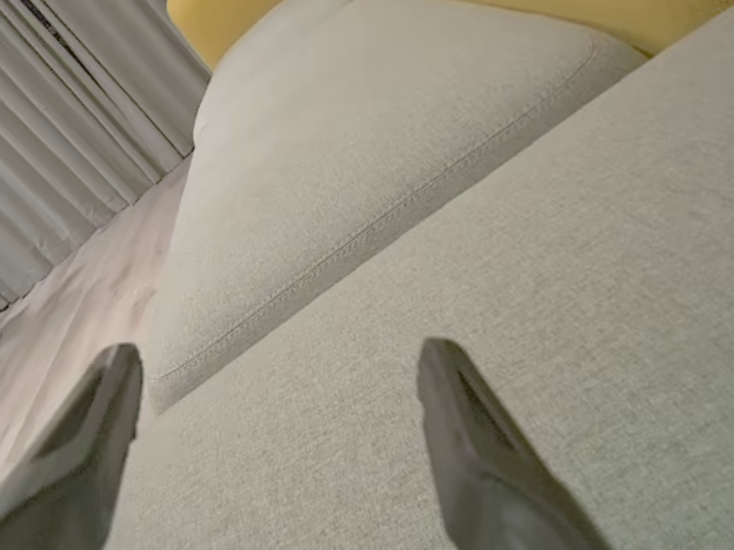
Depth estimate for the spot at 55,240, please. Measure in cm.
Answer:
roughly 376.6 cm
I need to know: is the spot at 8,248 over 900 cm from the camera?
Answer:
no
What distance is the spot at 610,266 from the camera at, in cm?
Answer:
roughly 29.8 cm
